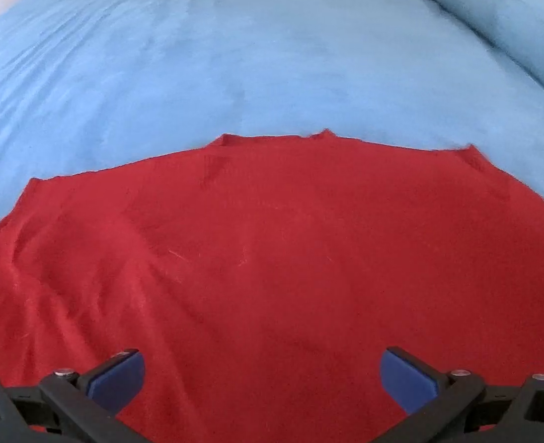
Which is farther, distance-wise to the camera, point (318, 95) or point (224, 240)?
point (318, 95)

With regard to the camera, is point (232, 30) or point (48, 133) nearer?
point (48, 133)

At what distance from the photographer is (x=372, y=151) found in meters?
0.29

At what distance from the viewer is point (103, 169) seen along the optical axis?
10.75 inches

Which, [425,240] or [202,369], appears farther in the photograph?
[425,240]

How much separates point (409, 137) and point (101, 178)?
0.27 m

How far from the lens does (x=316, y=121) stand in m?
0.33

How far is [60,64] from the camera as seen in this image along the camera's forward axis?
1.416 feet

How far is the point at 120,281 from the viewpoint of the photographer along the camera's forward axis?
0.20 metres

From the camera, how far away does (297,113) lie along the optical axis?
335 mm

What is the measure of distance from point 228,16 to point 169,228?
0.46 meters

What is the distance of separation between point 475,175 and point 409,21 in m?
0.44

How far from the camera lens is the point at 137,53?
1.443 feet

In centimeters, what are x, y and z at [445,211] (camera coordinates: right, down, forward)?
(13.0, -1.1, 25.4)

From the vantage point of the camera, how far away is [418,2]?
676mm

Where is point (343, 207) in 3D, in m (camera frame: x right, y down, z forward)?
(0.049, -0.010, 0.251)

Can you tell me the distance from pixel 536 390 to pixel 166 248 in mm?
204

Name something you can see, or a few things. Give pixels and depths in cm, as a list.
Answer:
- blue bed sheet [216,66]: 40.1 cm
- red garment [257,270]: 21.3 cm
- rolled blue duvet [539,37]: 41.0 cm
